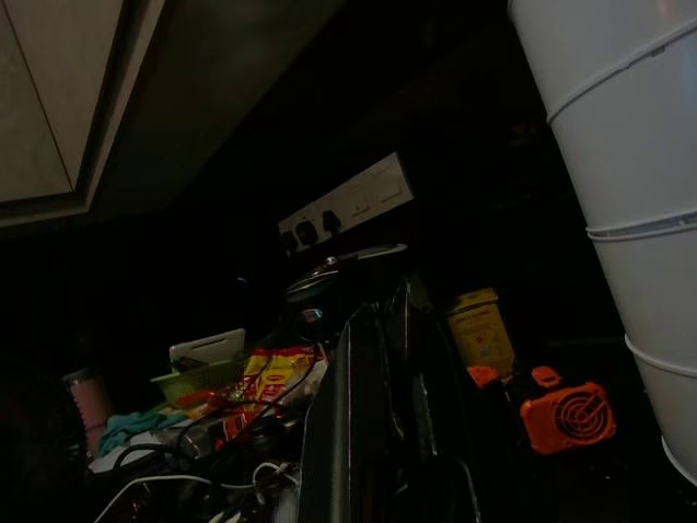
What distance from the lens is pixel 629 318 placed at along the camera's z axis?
342 mm

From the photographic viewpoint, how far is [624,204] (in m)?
0.30

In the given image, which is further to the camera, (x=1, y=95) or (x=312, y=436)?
(x=1, y=95)

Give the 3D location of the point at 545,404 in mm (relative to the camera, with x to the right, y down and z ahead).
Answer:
(189, 137, 422)

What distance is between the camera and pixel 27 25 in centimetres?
85.3

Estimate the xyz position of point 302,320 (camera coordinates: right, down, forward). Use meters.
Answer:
(-0.050, 0.062, 0.478)

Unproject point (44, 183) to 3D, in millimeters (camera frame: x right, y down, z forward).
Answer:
(-646, -167, 921)

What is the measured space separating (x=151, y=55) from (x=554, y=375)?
24.36 inches

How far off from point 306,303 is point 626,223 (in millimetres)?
303

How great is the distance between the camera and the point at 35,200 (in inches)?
36.58

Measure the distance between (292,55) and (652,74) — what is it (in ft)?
2.00

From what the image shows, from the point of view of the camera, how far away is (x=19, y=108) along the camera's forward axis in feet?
3.01

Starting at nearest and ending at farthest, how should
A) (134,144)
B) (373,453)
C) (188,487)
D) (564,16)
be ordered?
(373,453) → (564,16) → (188,487) → (134,144)

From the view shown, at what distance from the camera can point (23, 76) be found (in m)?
0.93

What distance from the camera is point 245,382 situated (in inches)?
33.27

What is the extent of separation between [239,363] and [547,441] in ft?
2.45

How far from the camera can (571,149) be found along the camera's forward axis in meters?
0.34

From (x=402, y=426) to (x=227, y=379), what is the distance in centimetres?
102.2

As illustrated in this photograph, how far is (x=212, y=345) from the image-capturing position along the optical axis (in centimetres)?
99.8

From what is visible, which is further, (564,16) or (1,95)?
(1,95)

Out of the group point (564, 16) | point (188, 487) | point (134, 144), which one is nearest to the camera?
point (564, 16)

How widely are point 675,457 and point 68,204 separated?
43.51 inches
